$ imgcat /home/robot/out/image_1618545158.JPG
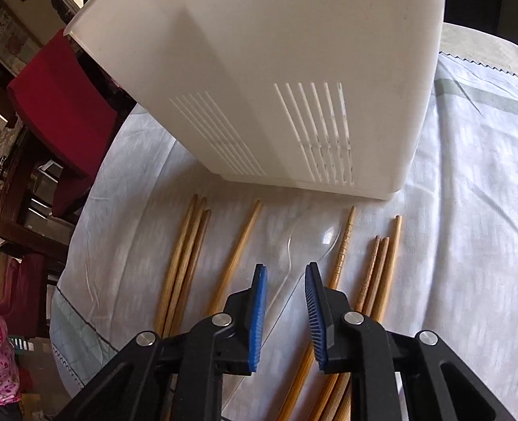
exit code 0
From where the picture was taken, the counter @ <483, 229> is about 11.8 centimeters away.
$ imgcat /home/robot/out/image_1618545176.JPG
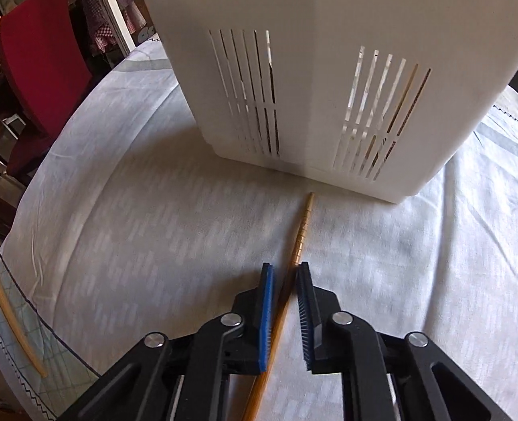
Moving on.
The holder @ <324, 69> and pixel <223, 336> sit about 9.3 centimeters from each other.
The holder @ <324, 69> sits 7.1 centimeters from the camera.
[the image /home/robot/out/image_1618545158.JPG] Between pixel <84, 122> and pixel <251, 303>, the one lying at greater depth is pixel <84, 122>.
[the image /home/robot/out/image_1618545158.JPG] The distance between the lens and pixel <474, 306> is 10.5 centimeters.
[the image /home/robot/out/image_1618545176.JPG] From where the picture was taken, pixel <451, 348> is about 9.4 centimeters away.
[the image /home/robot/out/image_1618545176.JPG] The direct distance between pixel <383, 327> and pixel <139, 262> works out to 14.7 centimeters.
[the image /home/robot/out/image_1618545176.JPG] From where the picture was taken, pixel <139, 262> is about 14.0 centimeters away.
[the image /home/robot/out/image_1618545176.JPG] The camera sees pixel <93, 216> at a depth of 15.9 centimeters.
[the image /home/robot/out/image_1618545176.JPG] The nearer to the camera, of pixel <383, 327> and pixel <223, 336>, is pixel <223, 336>.
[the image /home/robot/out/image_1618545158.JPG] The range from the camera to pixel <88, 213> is 29.7 centimeters.
